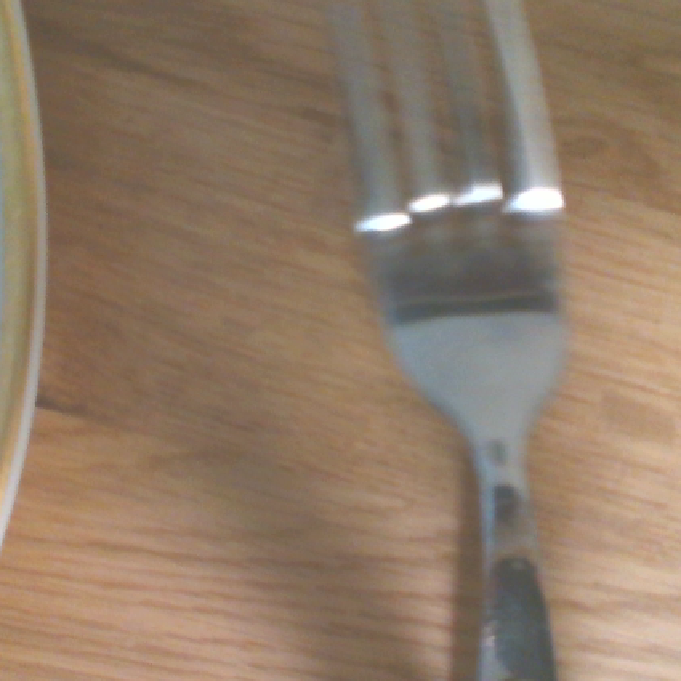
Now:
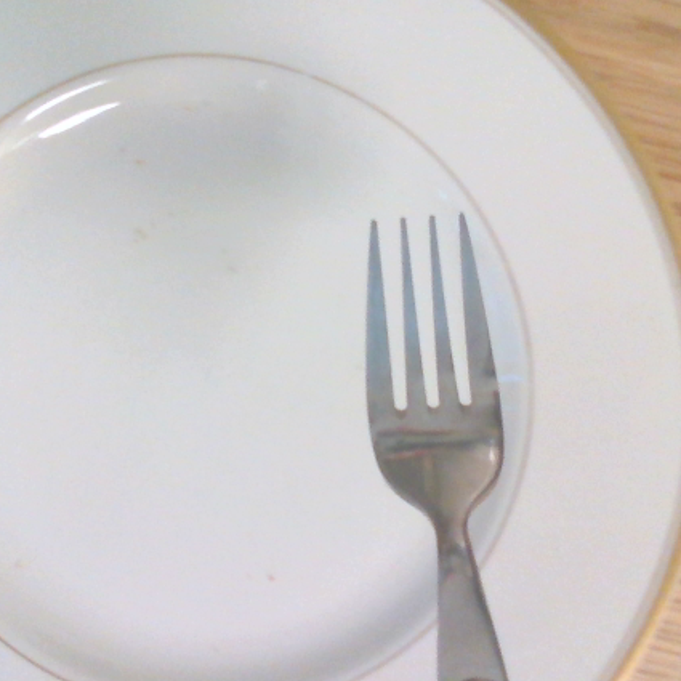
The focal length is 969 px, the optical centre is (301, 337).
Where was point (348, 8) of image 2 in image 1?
out of view
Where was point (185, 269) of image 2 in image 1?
out of view
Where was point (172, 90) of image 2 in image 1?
out of view
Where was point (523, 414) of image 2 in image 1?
out of view
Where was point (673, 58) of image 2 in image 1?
out of view
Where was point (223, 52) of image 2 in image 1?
out of view
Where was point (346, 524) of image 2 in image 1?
out of view
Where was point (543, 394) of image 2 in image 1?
out of view
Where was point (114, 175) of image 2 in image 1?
out of view
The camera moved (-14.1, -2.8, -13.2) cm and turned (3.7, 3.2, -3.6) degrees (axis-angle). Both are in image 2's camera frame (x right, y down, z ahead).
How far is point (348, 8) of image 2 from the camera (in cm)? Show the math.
In image 1: out of view, so can't triangulate
Depth ~ 24.9 cm
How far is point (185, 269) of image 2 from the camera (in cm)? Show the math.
In image 1: out of view, so can't triangulate
Depth ~ 25.5 cm
